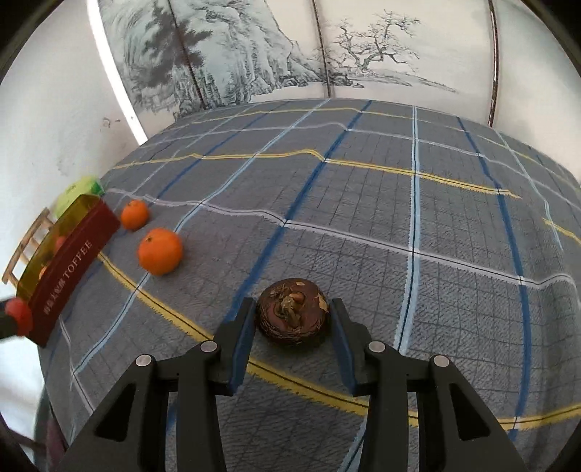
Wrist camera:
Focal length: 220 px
Q1. distance the spot at pixel (284, 206) and the spot at pixel (175, 74)
I need it in inches. Number only.
A1. 35.2

Q2. How far do you reckon the spot at pixel (346, 342) is from the spot at pixel (248, 193)? I need it in inches. Number only.
A2. 7.1

Q3. What's the range from the camera to the spot at pixel (248, 193)? I need it in inches. Number only.
A3. 8.7

Q4. Quick one: depth of the spot at pixel (419, 362)? I need it in inches. Number only.
A4. 2.7

